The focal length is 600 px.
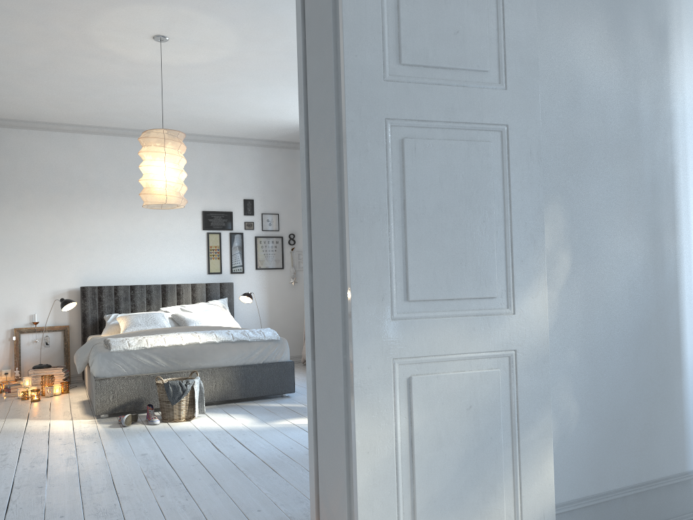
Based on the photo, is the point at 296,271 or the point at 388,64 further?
the point at 296,271

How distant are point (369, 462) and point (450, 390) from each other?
0.33 meters

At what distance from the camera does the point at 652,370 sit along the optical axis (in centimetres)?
240

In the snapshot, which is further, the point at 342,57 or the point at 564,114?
the point at 564,114

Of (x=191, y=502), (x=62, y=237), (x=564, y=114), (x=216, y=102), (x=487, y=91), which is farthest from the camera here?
(x=62, y=237)

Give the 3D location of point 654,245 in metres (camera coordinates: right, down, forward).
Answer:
(1.25, -0.10, 2.43)

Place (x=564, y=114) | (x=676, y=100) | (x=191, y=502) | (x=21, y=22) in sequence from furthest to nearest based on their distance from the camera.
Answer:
(x=21, y=22) > (x=191, y=502) > (x=676, y=100) > (x=564, y=114)

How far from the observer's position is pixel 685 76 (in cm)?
255

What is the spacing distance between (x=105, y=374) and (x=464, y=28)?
3906mm

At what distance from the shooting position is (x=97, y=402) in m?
4.63

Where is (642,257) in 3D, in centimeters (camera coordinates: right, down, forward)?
(118, -5, 240)

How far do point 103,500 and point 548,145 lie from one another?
8.33 feet

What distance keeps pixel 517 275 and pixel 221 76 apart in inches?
159

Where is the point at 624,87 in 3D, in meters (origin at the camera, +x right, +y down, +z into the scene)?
(1.10, -0.73, 2.38)

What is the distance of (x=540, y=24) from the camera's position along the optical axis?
2.20 metres

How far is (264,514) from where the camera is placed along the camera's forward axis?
2.62 meters

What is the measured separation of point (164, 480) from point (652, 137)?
2.82 metres

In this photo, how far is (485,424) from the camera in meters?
1.87

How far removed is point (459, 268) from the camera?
185 centimetres

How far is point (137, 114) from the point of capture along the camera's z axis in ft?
20.5

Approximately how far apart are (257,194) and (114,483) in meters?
4.88

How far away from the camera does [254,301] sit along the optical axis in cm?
747

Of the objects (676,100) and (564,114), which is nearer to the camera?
(564,114)
